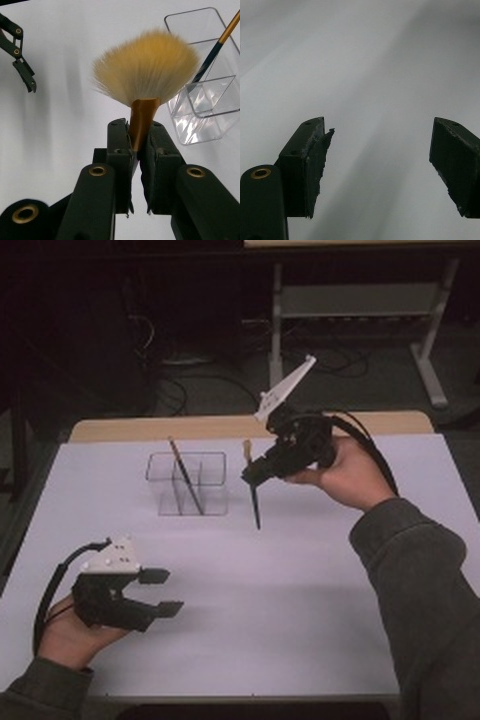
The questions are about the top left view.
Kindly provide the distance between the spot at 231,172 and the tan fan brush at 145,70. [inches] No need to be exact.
10 inches
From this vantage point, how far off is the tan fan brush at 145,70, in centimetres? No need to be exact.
8 centimetres
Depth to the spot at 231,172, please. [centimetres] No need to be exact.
27 centimetres
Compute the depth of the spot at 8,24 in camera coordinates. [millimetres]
234 millimetres
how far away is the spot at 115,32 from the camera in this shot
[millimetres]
386 millimetres
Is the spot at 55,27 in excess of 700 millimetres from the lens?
no
